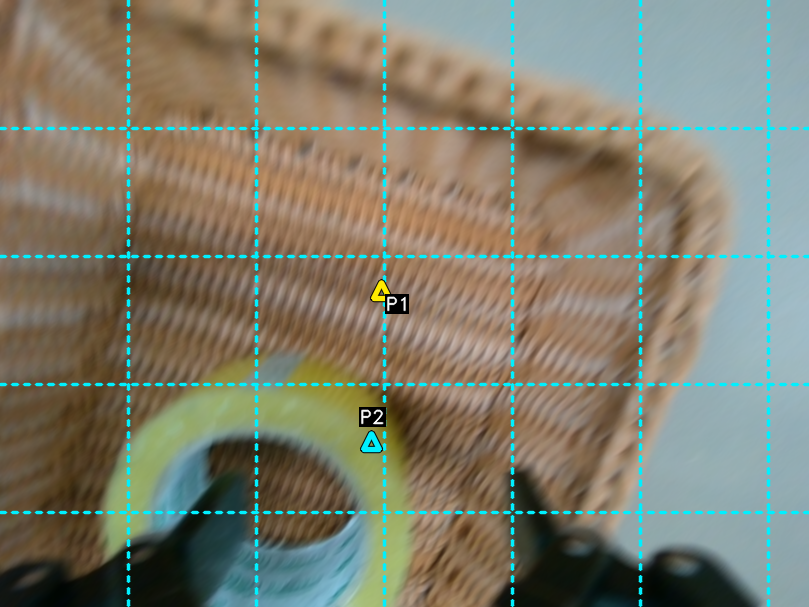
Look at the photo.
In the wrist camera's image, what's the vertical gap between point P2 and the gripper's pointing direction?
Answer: Approximately 1.3 centimetres up.
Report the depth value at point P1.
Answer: About 21.3 centimetres.
